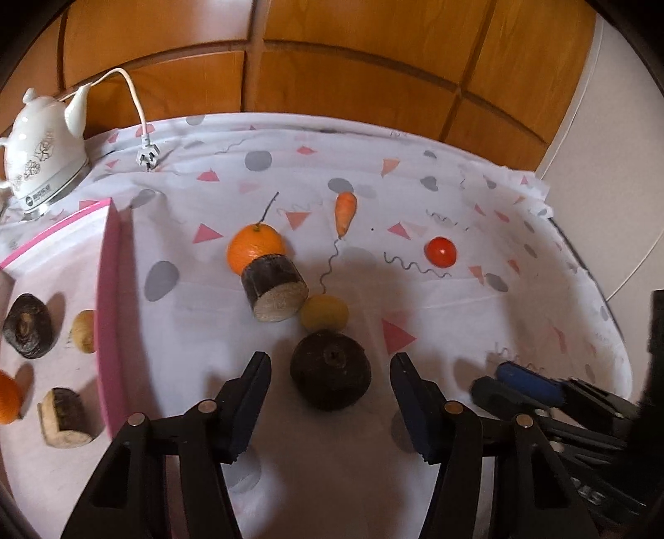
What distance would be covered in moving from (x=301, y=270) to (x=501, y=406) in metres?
0.17

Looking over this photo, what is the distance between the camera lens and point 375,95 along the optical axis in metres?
0.35

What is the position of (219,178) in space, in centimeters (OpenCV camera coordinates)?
(-12.1, -12.2, 24.4)

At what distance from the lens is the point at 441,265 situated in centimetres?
22.7

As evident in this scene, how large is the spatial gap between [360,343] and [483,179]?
0.37 meters

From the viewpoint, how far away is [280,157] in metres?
0.26

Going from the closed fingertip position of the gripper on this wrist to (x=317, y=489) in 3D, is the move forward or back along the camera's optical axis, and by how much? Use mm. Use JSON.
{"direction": "back", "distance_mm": 32}

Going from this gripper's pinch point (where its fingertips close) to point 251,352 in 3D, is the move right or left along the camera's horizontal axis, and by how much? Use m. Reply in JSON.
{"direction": "left", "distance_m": 0.044}

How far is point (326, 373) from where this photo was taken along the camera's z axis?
0.12m

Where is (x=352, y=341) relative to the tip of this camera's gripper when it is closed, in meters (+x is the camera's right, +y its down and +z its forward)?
(0.013, -0.005, 0.009)

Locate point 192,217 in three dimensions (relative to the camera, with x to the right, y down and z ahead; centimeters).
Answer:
(-12.5, -6.5, 20.2)

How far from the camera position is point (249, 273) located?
0.14 metres

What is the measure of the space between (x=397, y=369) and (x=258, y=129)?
39.4 centimetres

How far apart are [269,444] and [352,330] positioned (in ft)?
0.30

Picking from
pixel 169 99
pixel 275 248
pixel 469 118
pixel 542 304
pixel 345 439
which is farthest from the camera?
pixel 469 118

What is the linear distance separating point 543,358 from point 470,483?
230 mm

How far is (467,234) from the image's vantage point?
0.28 metres

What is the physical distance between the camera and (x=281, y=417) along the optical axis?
12.0 centimetres

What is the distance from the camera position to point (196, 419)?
6.5 centimetres

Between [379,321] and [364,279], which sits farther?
[364,279]

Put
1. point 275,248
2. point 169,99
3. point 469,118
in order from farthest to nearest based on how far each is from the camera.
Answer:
point 469,118 > point 169,99 > point 275,248

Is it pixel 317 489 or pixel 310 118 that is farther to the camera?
pixel 310 118

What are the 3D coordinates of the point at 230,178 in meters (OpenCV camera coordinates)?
(-0.109, -0.122, 0.247)

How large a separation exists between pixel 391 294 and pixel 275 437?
0.13m

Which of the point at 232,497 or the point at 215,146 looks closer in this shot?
the point at 232,497

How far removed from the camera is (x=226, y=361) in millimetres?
129

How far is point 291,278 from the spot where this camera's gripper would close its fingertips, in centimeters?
4.7
